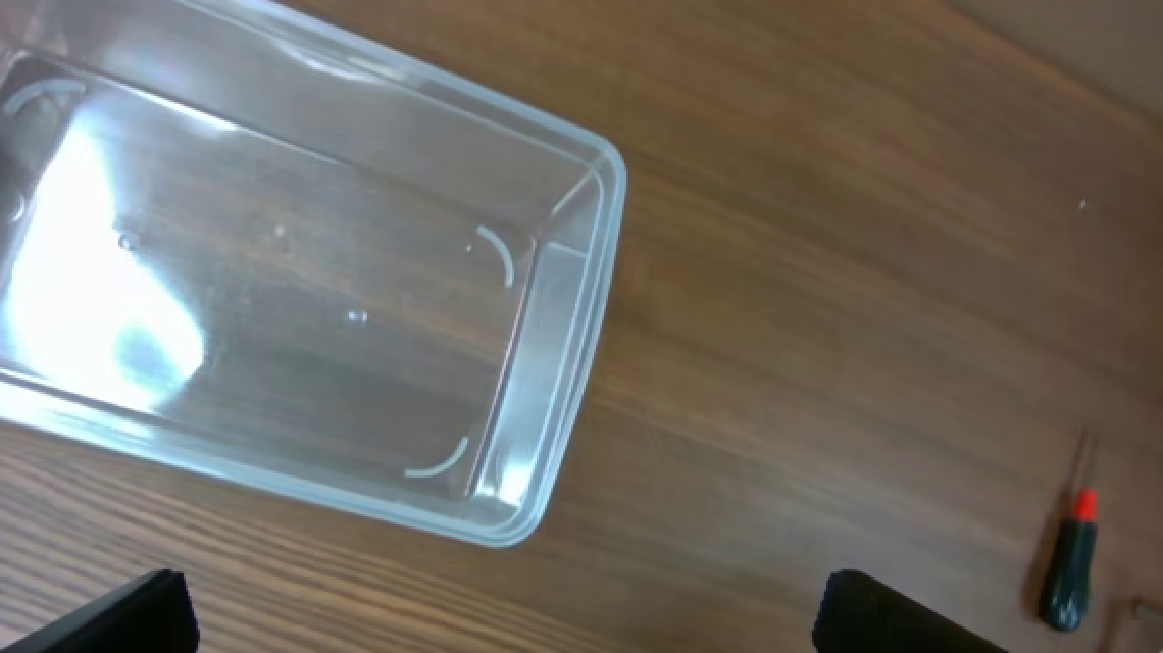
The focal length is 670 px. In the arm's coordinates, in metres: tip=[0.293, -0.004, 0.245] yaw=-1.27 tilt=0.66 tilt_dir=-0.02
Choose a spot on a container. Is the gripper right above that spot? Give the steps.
Container: at (235, 243)
Going straight down, the gripper lands at: (389, 513)
Offset right in the picture ≈ -0.085 m
Offset up in the picture ≈ 0.137 m
Picture right, in the arm's axes = (cos(yaw), sin(yaw)) = (cos(-1.27), sin(-1.27)) = (0.296, -0.955)
Picture up, in the arm's axes = (-sin(yaw), cos(yaw)) = (0.955, 0.296)
Move = offset right × picture right + offset up × picture up = -0.085 × (0.296, -0.955) + 0.137 × (0.955, 0.296) = (0.106, 0.122) m
New position = tip + move = (0.293, -0.004) + (0.106, 0.122) = (0.399, 0.118) m
Length of the move = √(0.106² + 0.122²) = 0.162 m
Lined up (within 0.02 m)? 0.162 ≥ 0.02, so no
